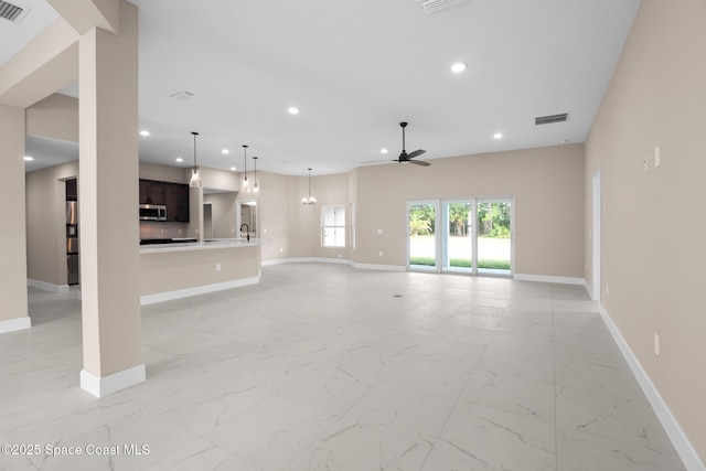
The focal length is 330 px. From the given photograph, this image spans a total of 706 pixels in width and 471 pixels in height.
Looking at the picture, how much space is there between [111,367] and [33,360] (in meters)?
1.42

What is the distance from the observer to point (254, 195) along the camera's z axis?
34.2ft

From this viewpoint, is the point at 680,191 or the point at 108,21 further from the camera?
the point at 108,21

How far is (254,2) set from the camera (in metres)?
2.66

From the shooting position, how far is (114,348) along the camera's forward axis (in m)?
2.54

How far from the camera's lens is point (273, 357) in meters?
3.19

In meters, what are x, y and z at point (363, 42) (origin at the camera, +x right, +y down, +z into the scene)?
(0.10, -1.90, 3.22)

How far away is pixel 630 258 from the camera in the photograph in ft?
9.95

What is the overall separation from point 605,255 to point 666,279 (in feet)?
8.71

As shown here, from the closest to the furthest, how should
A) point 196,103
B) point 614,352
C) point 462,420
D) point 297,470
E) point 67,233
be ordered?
point 297,470 < point 462,420 < point 614,352 < point 196,103 < point 67,233

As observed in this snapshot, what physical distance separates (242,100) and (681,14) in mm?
4520

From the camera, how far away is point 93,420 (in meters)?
2.17

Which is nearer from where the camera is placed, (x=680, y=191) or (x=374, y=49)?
(x=680, y=191)

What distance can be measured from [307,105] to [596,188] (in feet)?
16.0

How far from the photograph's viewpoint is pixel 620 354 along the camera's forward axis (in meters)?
3.22

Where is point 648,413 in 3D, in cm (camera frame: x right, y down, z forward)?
(201, 121, 223)

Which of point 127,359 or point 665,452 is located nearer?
point 665,452

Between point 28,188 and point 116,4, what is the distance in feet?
24.6

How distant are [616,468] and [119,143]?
384 centimetres

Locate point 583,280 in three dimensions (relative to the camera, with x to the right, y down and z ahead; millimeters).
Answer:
(4906, 965, 6988)

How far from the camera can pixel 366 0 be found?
103 inches

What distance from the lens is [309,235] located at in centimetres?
1177

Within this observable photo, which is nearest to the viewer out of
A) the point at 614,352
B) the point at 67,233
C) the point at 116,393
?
the point at 116,393
